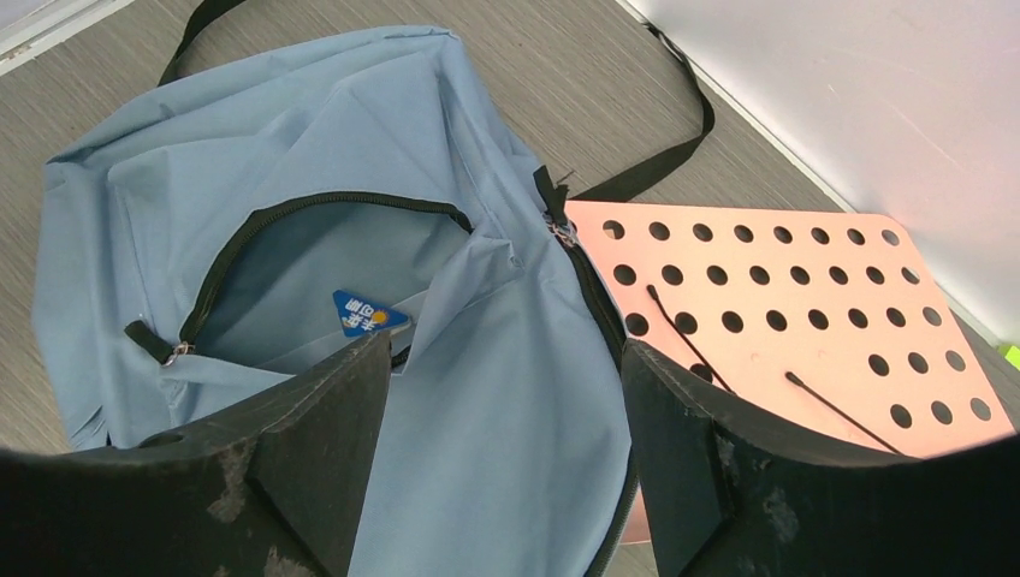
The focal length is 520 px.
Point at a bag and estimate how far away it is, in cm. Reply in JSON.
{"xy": [309, 197], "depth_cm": 25.3}
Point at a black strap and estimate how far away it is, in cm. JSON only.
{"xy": [617, 191], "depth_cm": 47.5}
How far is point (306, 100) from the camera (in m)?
0.359
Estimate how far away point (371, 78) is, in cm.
32.9
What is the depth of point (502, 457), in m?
0.288
